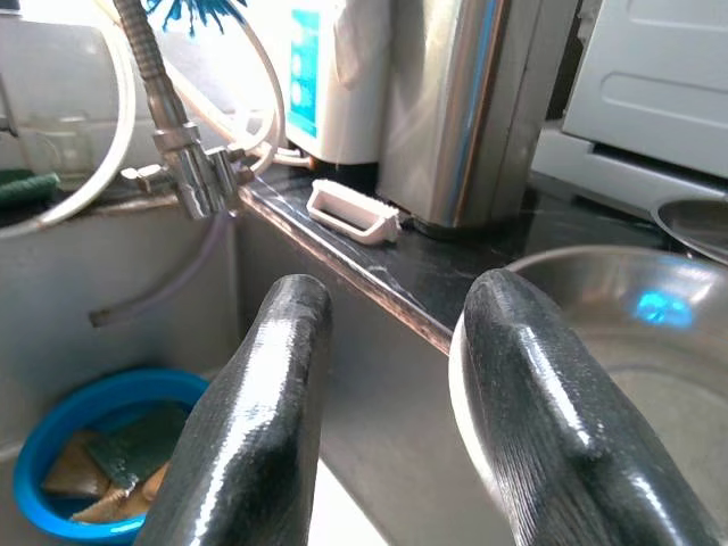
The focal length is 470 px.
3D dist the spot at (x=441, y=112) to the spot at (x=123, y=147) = 26.0 cm
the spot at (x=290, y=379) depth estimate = 6.3 cm
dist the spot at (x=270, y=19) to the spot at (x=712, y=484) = 45.0 cm
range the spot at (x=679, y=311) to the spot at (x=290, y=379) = 21.4 cm
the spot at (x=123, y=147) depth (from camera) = 37.0 cm
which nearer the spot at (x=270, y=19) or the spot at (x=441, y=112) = the spot at (x=441, y=112)
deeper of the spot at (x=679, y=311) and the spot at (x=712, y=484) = the spot at (x=679, y=311)
